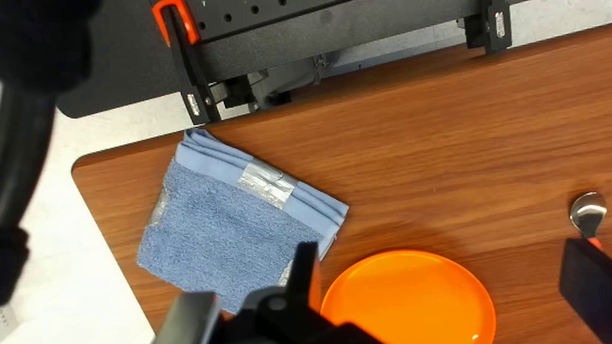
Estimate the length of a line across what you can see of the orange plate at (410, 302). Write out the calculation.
Physical size: about 17.9 cm
Edge pixels: (346, 269), (494, 339)
Apparent size = sqrt((494 - 346)^2 + (339 - 269)^2) = 164 px
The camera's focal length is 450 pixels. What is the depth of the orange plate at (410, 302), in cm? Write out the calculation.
Distance = focal length * physical size / apparent size = 450 * 17.9 / 164 = 49.1 cm
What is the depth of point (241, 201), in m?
0.422
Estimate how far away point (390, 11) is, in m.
0.387
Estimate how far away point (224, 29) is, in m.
0.392
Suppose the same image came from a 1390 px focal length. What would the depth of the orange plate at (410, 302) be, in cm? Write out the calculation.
Distance = focal length * physical size / apparent size = 1390 * 17.9 / 164 = 151.7 cm
